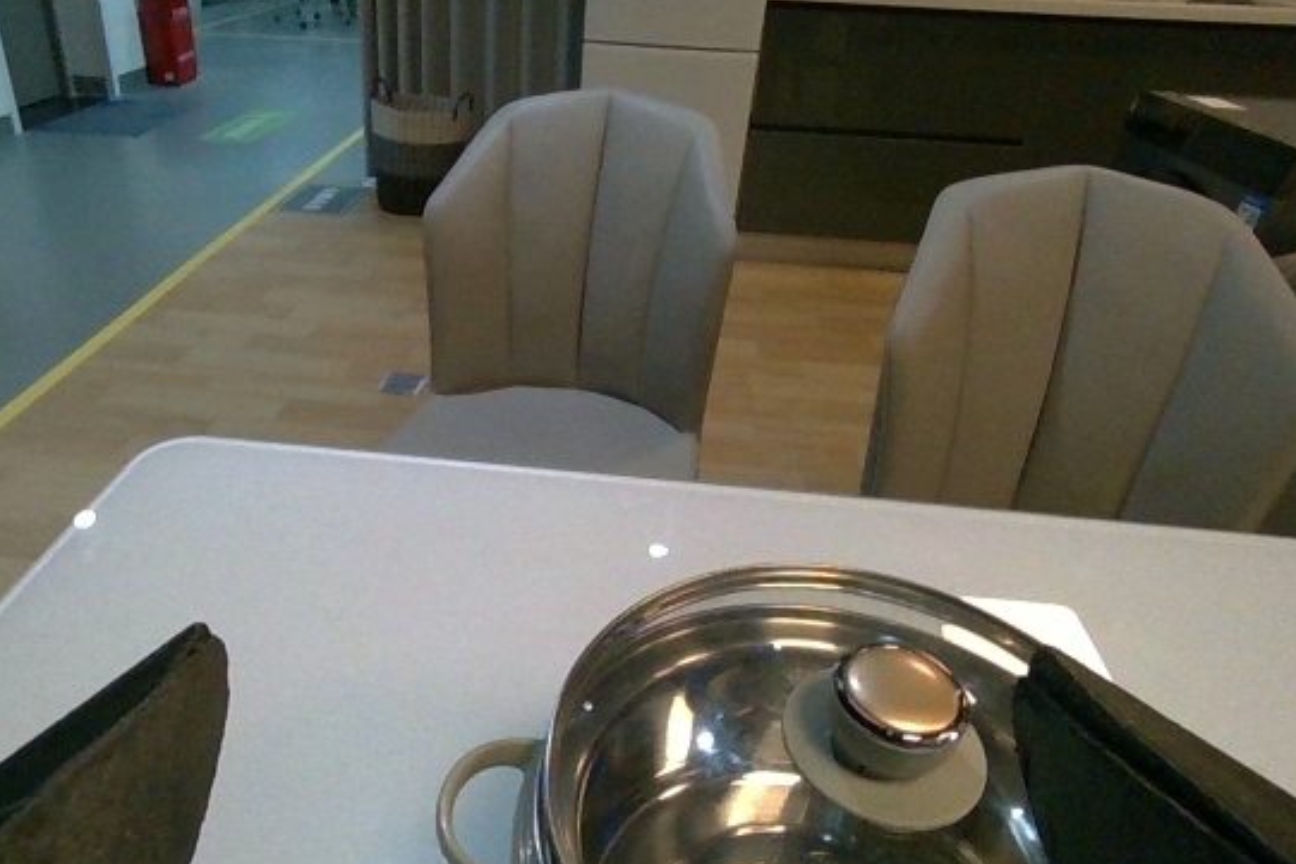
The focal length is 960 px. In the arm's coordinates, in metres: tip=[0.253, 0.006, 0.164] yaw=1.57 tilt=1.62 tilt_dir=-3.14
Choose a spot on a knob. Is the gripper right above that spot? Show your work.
Knob: at (897, 700)
Spot straight below the gripper: below the picture
Gap right in the picture ≈ 0.121 m
Gap up in the picture ≈ 0.171 m
Picture right, in the arm's axes = (cos(yaw), sin(yaw)) = (cos(1.57), sin(1.57)) = (0.001, 1.000)
Picture up, in the arm's axes = (-sin(yaw), cos(yaw)) = (-1.000, 0.001)
Move = gap right * picture right + gap up * picture up = 0.121 * (0.001, 1.000) + 0.171 * (-1.000, 0.001) = (-0.171, 0.121) m
Goal = tip + move = (0.253, 0.006) + (-0.171, 0.121) = (0.082, 0.127) m
Distance to move = sqrt((-0.171)^2 + 0.121^2) = 0.209 m
Lined up (within 0.02 m)? 0.209 >= 0.02, so no
